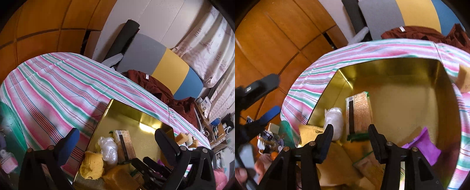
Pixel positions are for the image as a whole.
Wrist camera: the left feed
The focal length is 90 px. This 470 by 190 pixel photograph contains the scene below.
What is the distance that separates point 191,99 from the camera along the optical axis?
2.399ft

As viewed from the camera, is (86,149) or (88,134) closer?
(86,149)

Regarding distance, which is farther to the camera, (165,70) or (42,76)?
(165,70)

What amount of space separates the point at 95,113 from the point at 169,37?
1277 millimetres

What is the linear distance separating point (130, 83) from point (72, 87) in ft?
1.007

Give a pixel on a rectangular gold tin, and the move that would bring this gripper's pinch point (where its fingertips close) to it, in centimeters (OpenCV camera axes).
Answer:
[124, 109], offset (2.9, -1.1, 17.4)

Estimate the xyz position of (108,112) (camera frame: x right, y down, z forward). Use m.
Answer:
(-0.027, 0.036, 0.307)

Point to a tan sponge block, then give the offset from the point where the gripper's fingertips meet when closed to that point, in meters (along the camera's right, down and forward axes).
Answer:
(120, 178), offset (0.008, 0.116, -0.001)

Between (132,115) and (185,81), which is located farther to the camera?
(185,81)

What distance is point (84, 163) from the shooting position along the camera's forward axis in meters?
0.126

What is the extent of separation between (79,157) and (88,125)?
9.9 centimetres

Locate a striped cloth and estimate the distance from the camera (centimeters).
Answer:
(58, 87), 28.6 centimeters

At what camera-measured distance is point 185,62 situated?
0.786 m

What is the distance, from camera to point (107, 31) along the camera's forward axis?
988 millimetres

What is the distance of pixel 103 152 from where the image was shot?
179 mm

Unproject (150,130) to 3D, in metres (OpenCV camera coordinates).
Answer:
(0.130, 0.111, 0.321)

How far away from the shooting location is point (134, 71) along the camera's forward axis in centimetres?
87.0

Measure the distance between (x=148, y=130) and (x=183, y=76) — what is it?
0.932m

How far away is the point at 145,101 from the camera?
427mm

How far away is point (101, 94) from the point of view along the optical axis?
1.156ft
